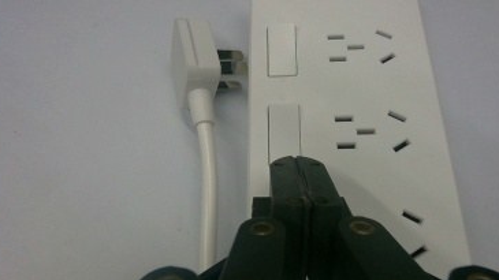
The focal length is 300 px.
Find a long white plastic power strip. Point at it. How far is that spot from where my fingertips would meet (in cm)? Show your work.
Where the fingertips would meet: at (292, 180), depth ≈ 11.2 cm
Long white plastic power strip: at (345, 111), depth ≈ 13.1 cm
Forward = object depth - fingertip depth = 13.1 - 11.2 = 1.9 cm
Right of the fingertips ≈ 2.5 cm
Down from the fingertips ≈ -3.0 cm
Distance = √(forward² + right² + down²) = √(1.9² + 2.5² + (-3.0)²) = 4.3 cm
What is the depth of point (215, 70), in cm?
13.6
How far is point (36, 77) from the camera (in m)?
0.179
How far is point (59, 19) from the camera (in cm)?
19.1
